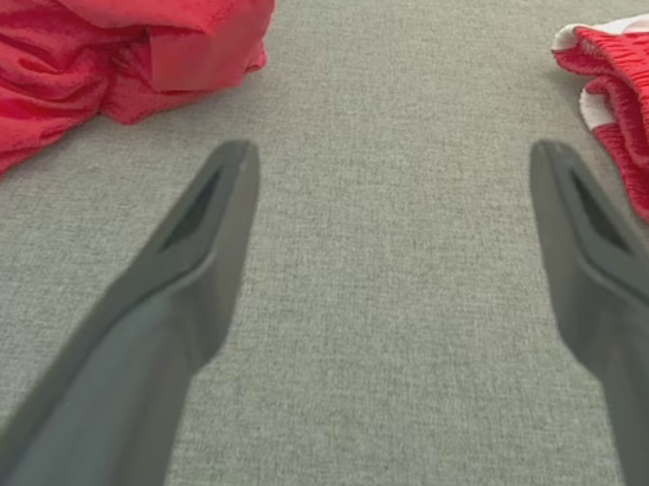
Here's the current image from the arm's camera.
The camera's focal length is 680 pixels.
Looking at this photo, is point (154, 60) farther from the camera than point (353, 117)? (Y/N)

N

Which one's nearer, point (480, 456) or point (227, 49)?

Pretty sure it's point (480, 456).

Using depth, how far is point (512, 186) from point (480, 456)? Report lengths in mm.

My estimate is 115 millimetres.

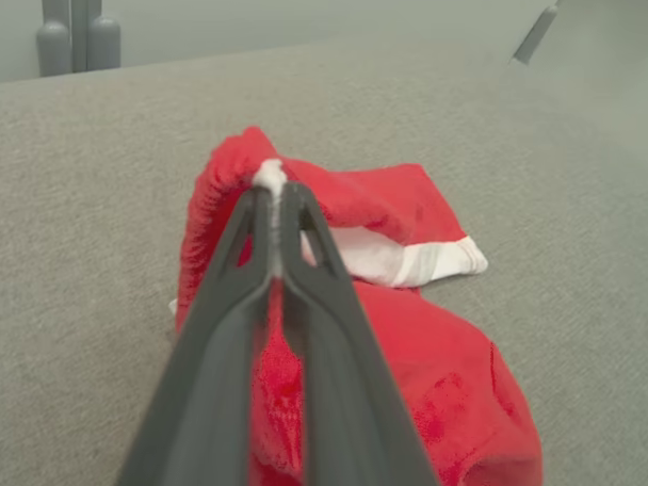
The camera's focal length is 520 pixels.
Looking at this photo, is point (314, 135) farther from the camera than point (71, 227)? (Y/N)

Y

Which one's nearer, point (295, 99) or point (614, 42)?

Pretty sure it's point (295, 99).

Using depth, how far is point (6, 248) from point (314, 135)? Report lengths in mm.

My estimate is 234 millimetres.

